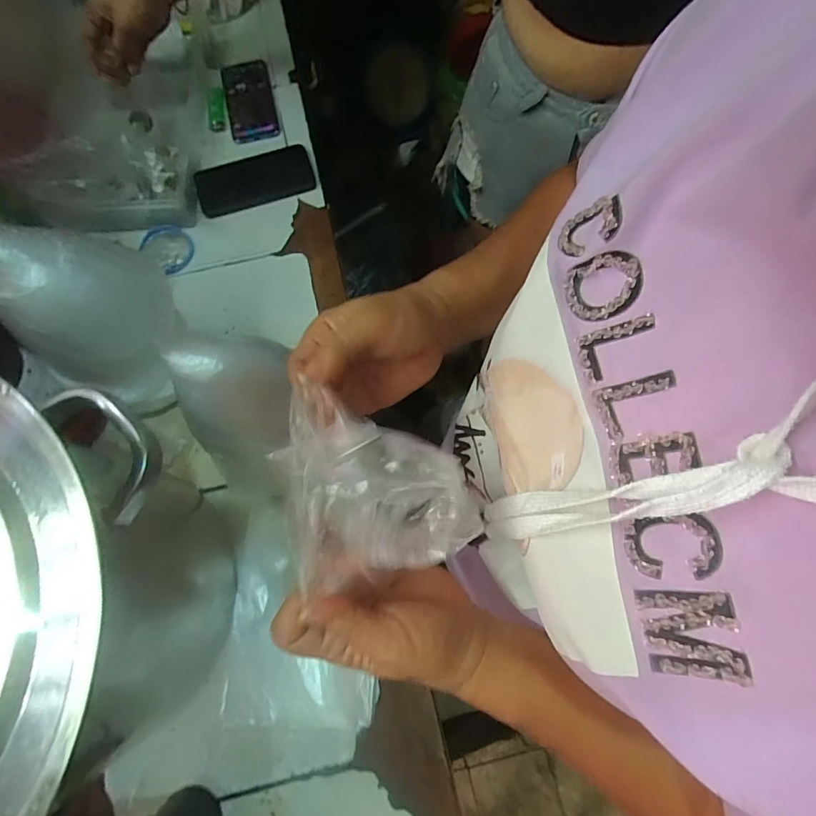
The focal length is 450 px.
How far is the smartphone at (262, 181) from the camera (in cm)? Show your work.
Opposite edges: (197, 197), (312, 165)
Actual size parallel to the image plane ≈ 17.5 cm
Size in pixels = √((312 − 197)² + (197 − 165)²) = 119 px
Depth = focal length × actual size / size in pixels = 450 × 17.5 / 119 = 66.2 cm
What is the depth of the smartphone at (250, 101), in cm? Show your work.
Opposite edges: (241, 63), (259, 140)
Actual size parallel to the image plane ≈ 12.3 cm
Size in pixels = √((259 − 241)² + (140 − 63)²) = 79 px
Depth = focal length × actual size / size in pixels = 450 × 12.3 / 79 = 70.1 cm
